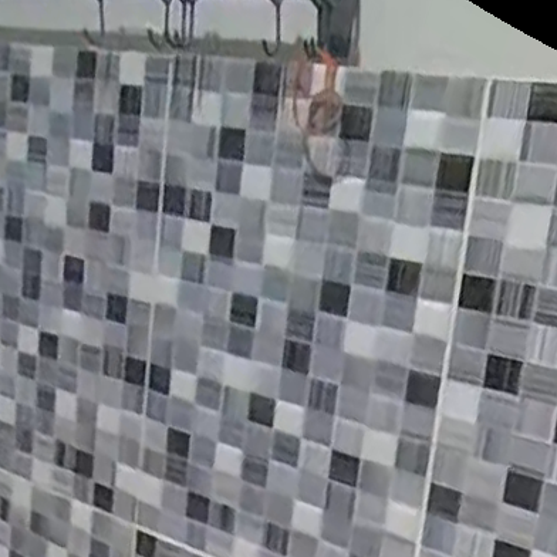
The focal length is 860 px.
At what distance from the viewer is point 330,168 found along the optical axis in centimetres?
59.5

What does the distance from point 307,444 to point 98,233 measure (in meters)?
0.238

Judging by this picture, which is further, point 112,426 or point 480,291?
point 112,426

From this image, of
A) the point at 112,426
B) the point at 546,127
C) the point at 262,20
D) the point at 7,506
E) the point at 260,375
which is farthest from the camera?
the point at 7,506

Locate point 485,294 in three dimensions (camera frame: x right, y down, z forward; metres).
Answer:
(0.132, 0.010, 0.557)

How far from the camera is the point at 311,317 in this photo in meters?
0.618

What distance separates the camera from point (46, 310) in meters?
0.737

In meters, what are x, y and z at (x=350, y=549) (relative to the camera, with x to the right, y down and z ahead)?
(0.052, 0.197, 0.628)

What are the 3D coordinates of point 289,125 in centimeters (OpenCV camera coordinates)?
(0.7, -10.6, 60.0)

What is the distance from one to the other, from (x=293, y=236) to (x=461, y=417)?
0.553 feet

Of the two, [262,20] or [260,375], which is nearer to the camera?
[262,20]

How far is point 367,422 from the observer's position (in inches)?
24.03

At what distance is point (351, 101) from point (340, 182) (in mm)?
55

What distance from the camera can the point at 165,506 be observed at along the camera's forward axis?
2.346ft

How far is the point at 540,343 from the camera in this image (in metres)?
0.543

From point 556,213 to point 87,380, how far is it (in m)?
0.405

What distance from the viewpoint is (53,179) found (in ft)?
2.314

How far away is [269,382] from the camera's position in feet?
2.108

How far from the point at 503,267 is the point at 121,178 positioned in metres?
0.305

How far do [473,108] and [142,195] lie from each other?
26.6 cm

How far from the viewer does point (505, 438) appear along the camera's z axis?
1.853 ft

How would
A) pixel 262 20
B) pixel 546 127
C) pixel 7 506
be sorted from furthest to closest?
pixel 7 506 > pixel 262 20 > pixel 546 127
